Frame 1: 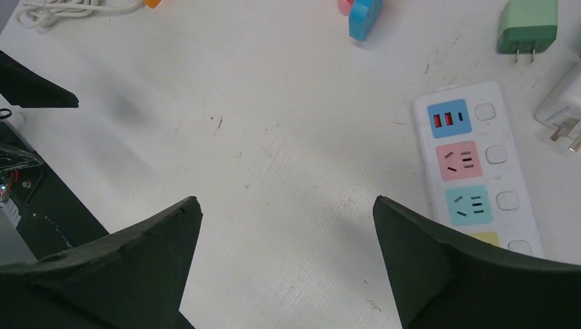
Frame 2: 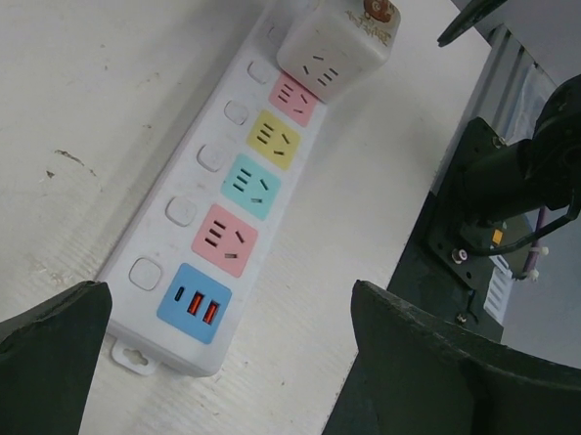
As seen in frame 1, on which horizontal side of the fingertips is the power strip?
right
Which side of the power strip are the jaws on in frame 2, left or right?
right
